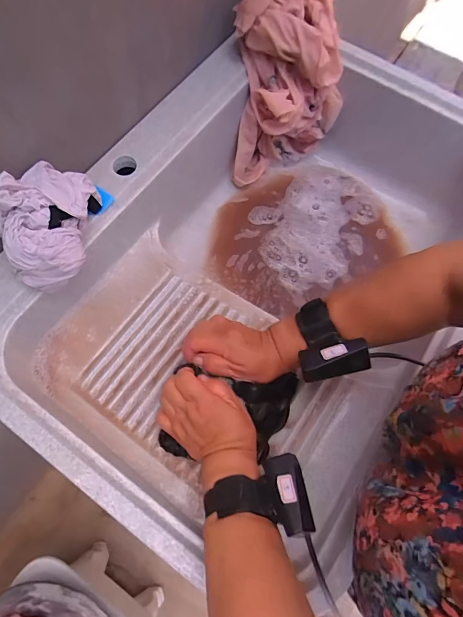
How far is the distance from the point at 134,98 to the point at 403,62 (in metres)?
1.771

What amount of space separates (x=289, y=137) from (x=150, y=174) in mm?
328

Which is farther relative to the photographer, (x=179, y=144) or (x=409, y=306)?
(x=179, y=144)

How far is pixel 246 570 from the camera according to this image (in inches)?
10.30

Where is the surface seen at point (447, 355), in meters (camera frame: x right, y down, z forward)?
(0.181, 0.041, 0.309)

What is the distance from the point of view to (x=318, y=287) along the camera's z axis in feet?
2.235

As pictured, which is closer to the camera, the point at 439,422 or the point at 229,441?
the point at 439,422

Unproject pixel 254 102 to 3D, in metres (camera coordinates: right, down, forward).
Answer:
(0.036, -0.346, 0.619)

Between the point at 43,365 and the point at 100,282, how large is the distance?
0.495ft

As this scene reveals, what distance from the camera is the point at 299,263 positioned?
70.1 cm

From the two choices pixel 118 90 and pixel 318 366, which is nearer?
pixel 318 366

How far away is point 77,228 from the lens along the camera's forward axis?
43.3cm

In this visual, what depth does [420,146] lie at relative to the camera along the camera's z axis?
69.9cm

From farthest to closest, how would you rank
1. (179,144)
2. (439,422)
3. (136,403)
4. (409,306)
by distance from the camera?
(179,144) > (136,403) > (409,306) > (439,422)

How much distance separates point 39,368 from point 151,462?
20.9 cm

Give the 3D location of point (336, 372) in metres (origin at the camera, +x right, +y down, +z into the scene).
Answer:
(0.109, 0.069, 0.377)

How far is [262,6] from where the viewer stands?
0.533m

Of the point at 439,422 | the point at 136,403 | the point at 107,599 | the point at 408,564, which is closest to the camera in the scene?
the point at 408,564

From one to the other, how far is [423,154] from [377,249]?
0.596ft

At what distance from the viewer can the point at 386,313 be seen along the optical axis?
363 mm

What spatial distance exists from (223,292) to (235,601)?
384 mm

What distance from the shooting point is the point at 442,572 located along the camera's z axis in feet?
0.649

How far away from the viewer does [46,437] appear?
1.209 feet
